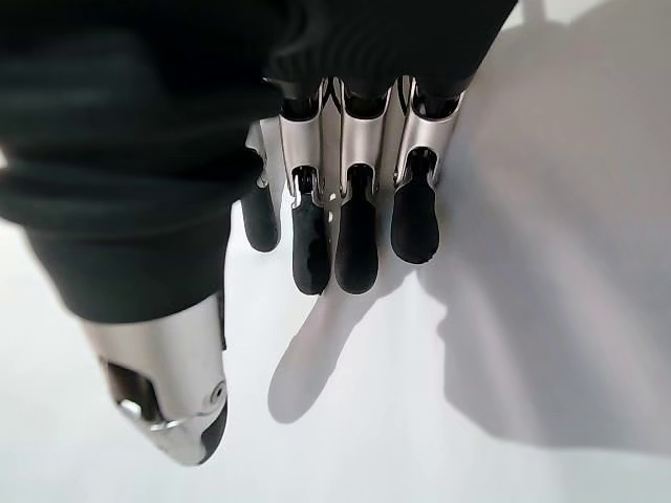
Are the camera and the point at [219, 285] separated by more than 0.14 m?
No
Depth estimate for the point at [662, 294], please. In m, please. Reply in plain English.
0.115 m from the camera.
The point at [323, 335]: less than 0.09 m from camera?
No
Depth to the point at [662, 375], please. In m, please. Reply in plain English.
The point at [662, 375] sits about 0.112 m away.
